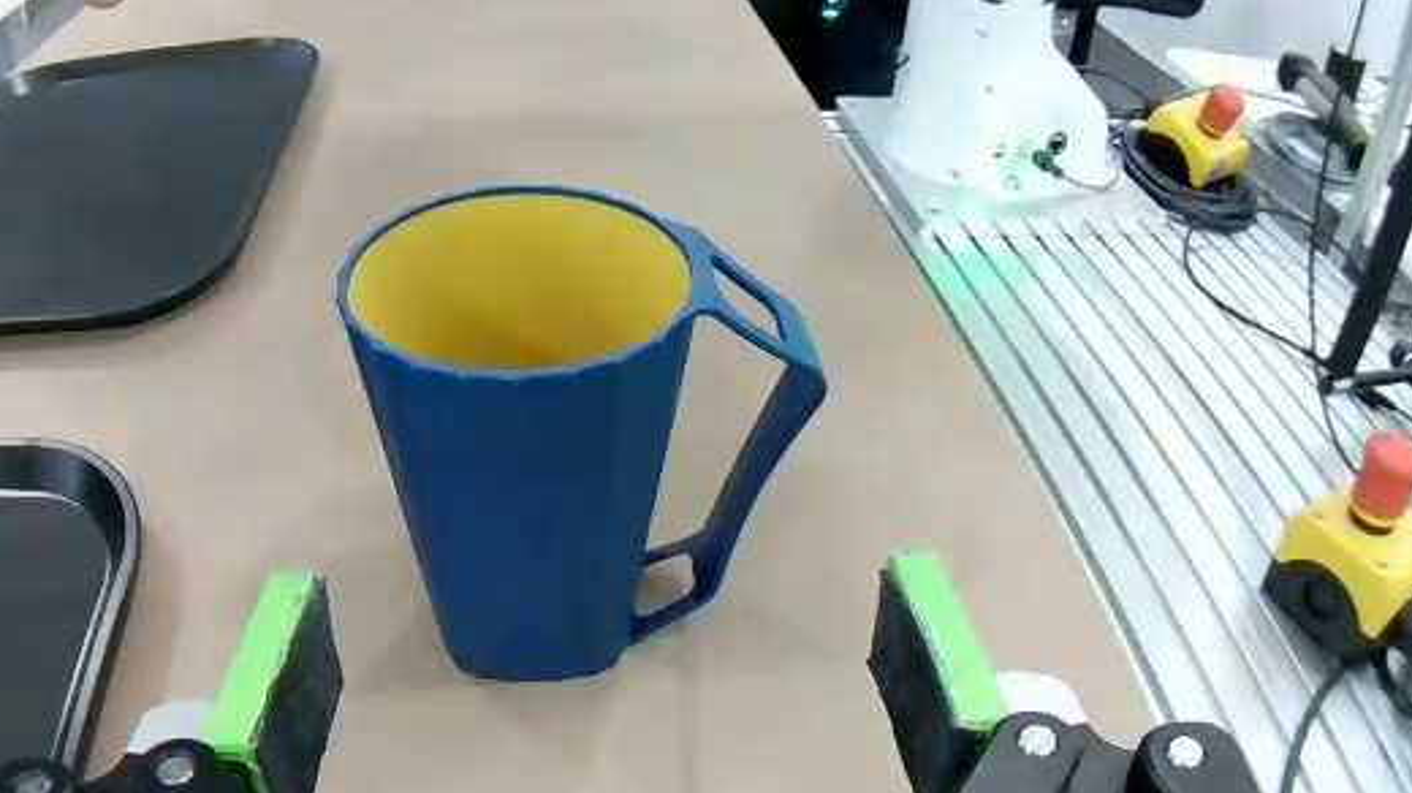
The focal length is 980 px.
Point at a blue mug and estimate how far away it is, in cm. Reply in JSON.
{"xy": [517, 319], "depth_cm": 25.5}
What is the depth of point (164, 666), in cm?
25.4
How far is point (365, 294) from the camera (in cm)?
21.7
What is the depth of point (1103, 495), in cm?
50.4
